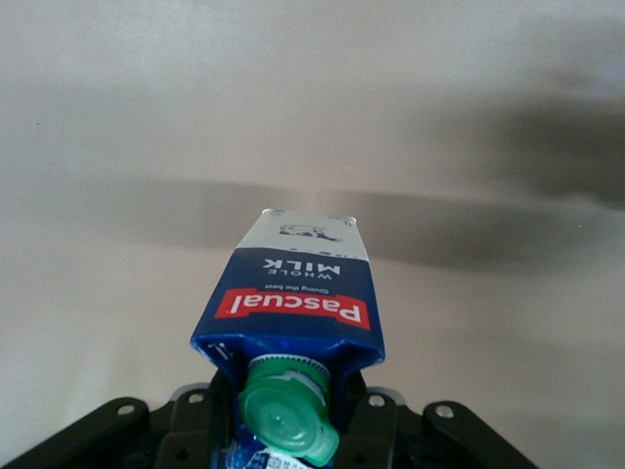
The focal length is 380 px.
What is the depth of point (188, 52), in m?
0.38
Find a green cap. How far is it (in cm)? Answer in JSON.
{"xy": [283, 405], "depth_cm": 11.7}
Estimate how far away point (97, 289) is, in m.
0.52
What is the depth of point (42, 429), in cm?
65.9
